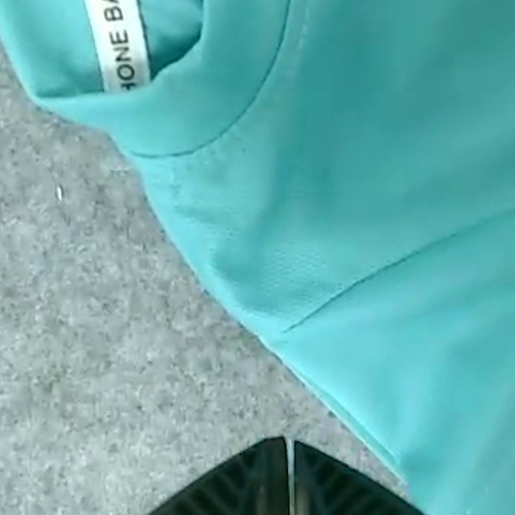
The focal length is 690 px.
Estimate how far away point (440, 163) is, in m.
0.15
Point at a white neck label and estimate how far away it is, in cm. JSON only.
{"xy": [101, 8], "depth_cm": 14.3}
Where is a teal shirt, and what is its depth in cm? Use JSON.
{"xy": [509, 204], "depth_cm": 14.9}
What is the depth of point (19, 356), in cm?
17.6
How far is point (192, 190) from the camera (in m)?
0.14
